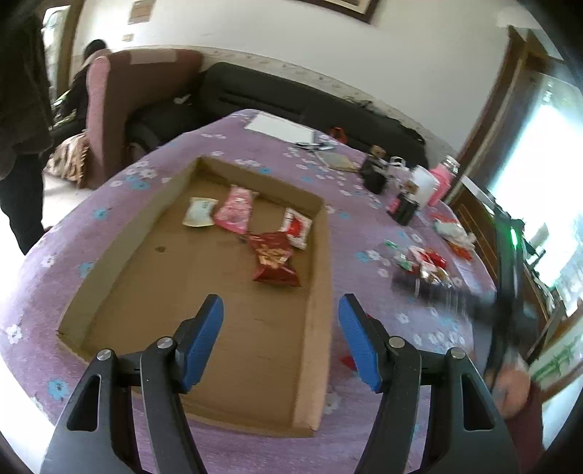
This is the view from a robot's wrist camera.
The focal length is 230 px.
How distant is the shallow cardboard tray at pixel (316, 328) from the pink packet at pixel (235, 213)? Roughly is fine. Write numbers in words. One hundred sixty-one millimetres.
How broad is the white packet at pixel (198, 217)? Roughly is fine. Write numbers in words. Thirty-one millimetres.
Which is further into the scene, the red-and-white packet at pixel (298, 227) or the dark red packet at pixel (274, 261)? The red-and-white packet.
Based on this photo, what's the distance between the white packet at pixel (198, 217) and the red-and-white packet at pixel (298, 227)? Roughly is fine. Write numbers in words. One hundred thirty millimetres.
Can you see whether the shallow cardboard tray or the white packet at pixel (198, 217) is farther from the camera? The white packet.
